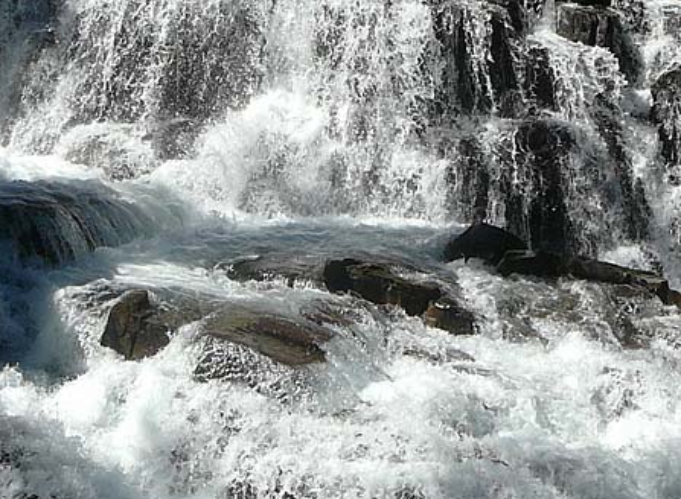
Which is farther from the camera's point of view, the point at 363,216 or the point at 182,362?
the point at 363,216

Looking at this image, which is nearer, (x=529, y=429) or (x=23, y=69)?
(x=529, y=429)

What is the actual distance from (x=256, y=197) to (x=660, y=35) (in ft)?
23.2

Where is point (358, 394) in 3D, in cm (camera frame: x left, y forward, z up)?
(-18, 1268, -144)

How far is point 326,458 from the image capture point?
466 inches

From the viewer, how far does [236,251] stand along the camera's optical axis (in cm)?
1603

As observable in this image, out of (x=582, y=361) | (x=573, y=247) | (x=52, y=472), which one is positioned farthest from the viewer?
(x=573, y=247)

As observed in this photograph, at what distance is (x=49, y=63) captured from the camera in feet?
67.2

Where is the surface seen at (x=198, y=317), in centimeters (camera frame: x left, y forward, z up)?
(152, 1344, -72)

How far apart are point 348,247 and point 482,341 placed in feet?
9.14

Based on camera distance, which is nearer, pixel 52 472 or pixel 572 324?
pixel 52 472

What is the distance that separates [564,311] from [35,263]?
6.28 metres

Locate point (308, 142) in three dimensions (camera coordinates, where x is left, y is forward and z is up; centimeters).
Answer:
(49, 1886, 163)

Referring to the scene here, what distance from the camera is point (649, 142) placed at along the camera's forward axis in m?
18.8

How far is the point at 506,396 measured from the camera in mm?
12974

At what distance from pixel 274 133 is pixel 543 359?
6.65m

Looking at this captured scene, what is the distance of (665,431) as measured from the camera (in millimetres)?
12999

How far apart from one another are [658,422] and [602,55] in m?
8.02

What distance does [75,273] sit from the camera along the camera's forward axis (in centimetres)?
1489

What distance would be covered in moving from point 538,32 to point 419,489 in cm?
1058

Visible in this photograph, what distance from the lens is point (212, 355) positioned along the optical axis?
1268 centimetres

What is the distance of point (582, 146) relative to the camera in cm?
1836

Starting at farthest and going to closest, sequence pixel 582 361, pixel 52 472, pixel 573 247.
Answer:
pixel 573 247 → pixel 582 361 → pixel 52 472
